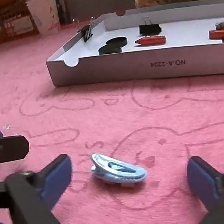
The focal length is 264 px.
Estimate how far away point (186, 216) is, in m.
0.140
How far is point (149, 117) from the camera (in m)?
0.234
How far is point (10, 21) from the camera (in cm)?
68.0
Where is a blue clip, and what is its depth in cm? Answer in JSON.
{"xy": [118, 172], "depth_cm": 16.6}
